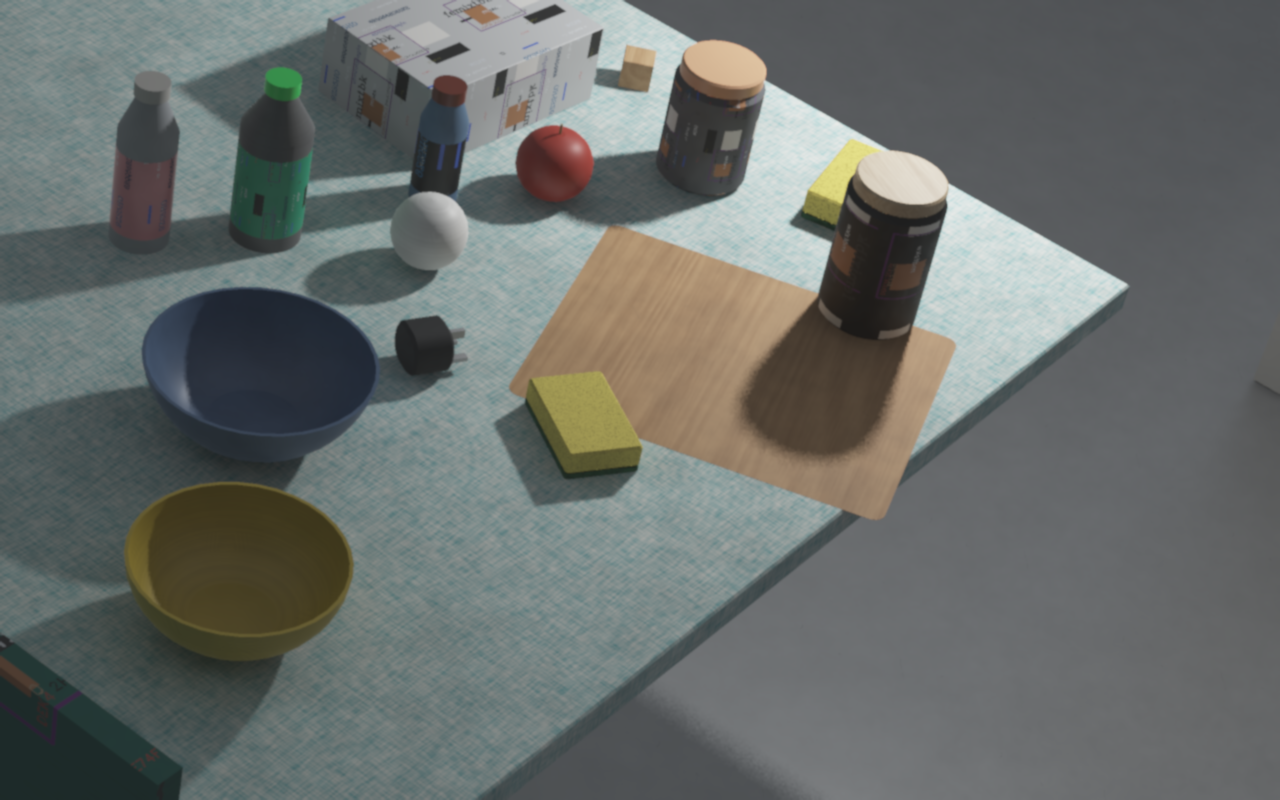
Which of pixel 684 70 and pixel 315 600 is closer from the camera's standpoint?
pixel 315 600

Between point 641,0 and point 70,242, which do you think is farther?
point 641,0

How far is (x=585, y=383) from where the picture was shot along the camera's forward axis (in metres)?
2.472

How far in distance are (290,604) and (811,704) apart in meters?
1.078

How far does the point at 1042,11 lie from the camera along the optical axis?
4.441 metres

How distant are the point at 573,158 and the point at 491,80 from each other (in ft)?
0.368

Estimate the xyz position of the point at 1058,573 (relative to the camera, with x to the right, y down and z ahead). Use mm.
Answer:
(477, 198, 3448)

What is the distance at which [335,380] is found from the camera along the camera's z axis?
2.420 metres

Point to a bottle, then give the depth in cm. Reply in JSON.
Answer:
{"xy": [441, 139], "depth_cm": 262.2}

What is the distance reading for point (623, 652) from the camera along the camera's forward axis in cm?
227.1

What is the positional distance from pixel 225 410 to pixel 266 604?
0.224m

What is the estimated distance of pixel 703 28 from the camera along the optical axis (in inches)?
166.72

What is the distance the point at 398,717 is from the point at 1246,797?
4.384 feet

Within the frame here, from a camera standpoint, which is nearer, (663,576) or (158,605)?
(158,605)

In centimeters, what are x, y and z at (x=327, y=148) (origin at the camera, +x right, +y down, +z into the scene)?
(-28.0, -22.6, 271.4)

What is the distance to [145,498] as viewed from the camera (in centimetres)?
231.0

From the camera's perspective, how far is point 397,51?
270.9 centimetres

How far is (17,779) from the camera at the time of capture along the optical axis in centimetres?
179.4

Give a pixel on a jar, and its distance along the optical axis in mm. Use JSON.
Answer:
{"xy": [711, 118], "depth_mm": 2702}
